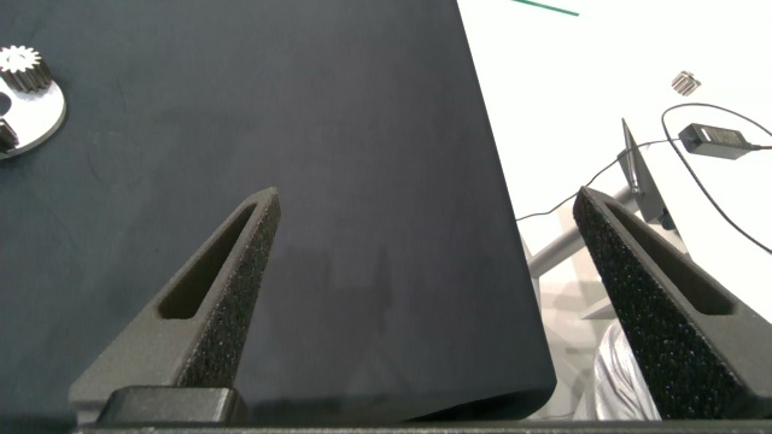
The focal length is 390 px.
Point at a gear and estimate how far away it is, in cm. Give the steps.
Position in the image: (25, 72)
Opposite edges: (25, 47), (25, 92)
Size in pixels = 92 − 47 = 45 px
True size ≈ 4.7 cm
Depth = focal length × true size / size in pixels = 390 × 4.7 / 45 = 40.7 cm
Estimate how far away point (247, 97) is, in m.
0.50
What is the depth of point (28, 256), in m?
0.35
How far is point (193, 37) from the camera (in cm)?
52.3
